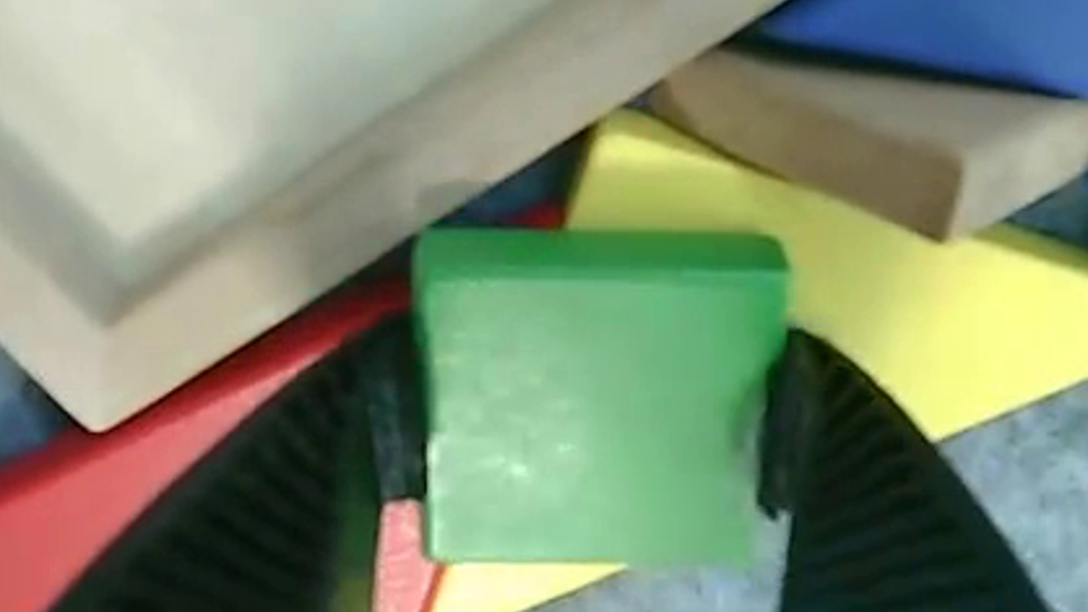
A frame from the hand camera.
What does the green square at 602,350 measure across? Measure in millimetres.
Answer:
around 32 mm
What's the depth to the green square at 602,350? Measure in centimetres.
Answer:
around 10.9 cm
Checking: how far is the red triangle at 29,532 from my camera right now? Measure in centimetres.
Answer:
around 12.8 cm
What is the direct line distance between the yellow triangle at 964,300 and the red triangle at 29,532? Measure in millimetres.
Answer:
around 102 mm
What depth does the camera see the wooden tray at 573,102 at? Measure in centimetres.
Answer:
around 10.9 cm
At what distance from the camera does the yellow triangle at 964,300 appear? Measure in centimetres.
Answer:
around 11.9 cm
